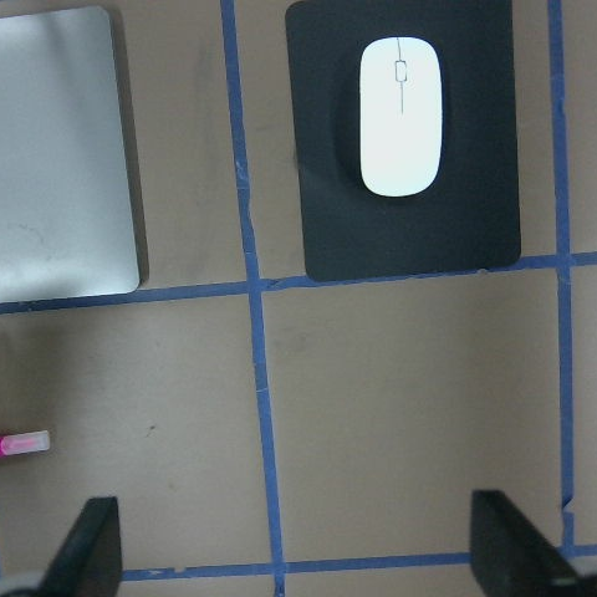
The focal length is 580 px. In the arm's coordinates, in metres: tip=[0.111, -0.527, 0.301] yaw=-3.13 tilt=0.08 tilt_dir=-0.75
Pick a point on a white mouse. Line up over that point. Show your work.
White mouse: pixel (399, 67)
Spot straight below the gripper: (286, 348)
Offset right in the picture: about 0.084 m
Offset up in the picture: about 0.205 m
Picture right, in the arm's axes = (cos(yaw), sin(yaw)) = (cos(-3.13), sin(-3.13)) = (-1.000, -0.012)
Picture up, in the arm's axes = (-sin(yaw), cos(yaw)) = (0.012, -1.000)
Move = offset right * picture right + offset up * picture up = 0.084 * (-1.000, -0.012) + 0.205 * (0.012, -1.000) = (-0.082, -0.206) m
Goal = tip + move = (0.111, -0.527) + (-0.082, -0.206) = (0.029, -0.733) m
Distance to move = sqrt((-0.082)^2 + (-0.206)^2) = 0.222 m
Lined up already (within 0.02 m)? 0.222 >= 0.02, so no
